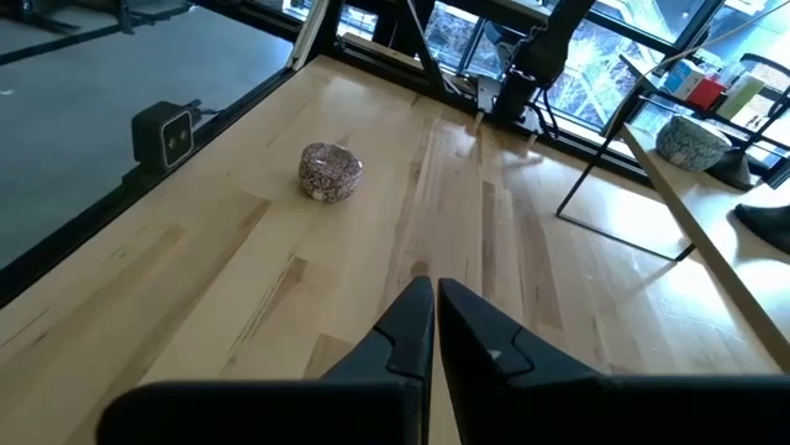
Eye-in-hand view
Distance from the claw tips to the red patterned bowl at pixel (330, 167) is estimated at 31.8 centimeters.
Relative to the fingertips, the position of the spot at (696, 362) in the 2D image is lower.
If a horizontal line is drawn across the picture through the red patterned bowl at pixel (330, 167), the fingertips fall below it.
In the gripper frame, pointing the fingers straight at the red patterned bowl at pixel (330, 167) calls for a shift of 8.6 centimeters left and 3.4 centimeters down.
